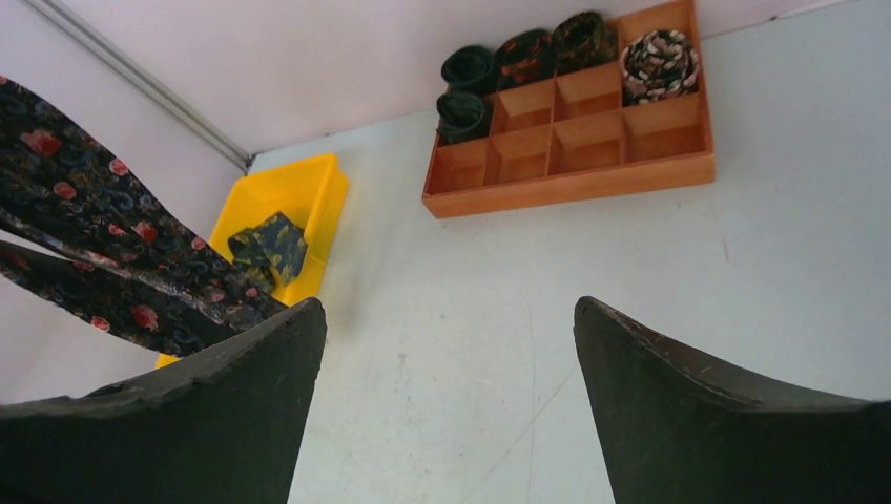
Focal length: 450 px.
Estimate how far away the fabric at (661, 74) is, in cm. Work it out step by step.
Physical size ≈ 8.1 cm
Edge pixels: (656, 30), (664, 99)
Size in the image = √((664 - 656)² + (99 - 30)²) = 69 px
Depth = focal length × physical size / size in the image = 450 × 8.1 / 69 = 52.8 cm
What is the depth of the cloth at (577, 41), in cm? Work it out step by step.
Physical size ≈ 7.8 cm
Edge pixels: (554, 48), (616, 31)
Size in the image = √((616 - 554)² + (48 - 31)²) = 64 px
Depth = focal length × physical size / size in the image = 450 × 7.8 / 64 = 54.8 cm
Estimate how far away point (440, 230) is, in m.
0.63
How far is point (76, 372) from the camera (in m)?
0.74
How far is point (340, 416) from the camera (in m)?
0.56
